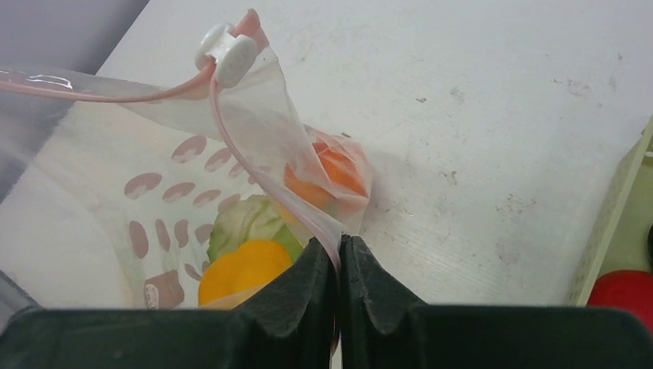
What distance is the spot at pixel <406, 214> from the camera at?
approx. 15.9 in
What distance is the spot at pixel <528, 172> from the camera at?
approx. 15.2 in
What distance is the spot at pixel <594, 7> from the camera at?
approx. 16.8 in
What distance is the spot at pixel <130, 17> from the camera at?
approx. 24.4 in
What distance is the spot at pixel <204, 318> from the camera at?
approx. 1.3 in
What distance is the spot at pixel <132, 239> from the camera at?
approx. 17.6 in
